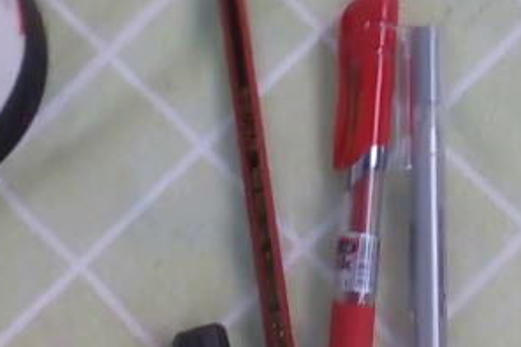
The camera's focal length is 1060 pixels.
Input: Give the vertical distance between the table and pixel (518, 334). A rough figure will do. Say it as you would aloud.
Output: zero millimetres
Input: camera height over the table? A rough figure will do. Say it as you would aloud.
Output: two hundred ninety-six millimetres
